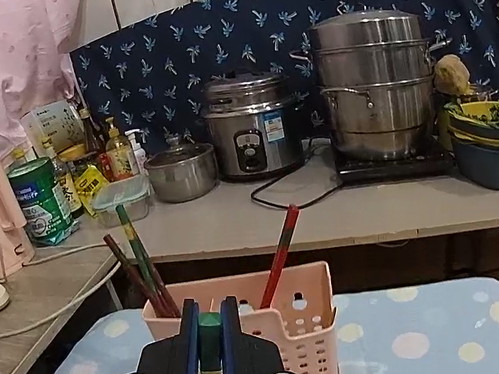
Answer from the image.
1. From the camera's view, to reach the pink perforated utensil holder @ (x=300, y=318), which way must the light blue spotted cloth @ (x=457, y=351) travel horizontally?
left
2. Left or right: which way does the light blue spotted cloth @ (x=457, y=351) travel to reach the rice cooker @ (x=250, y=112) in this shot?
left
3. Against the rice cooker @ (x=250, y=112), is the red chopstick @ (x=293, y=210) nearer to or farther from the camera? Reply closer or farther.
closer
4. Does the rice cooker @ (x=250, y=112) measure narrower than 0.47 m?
yes
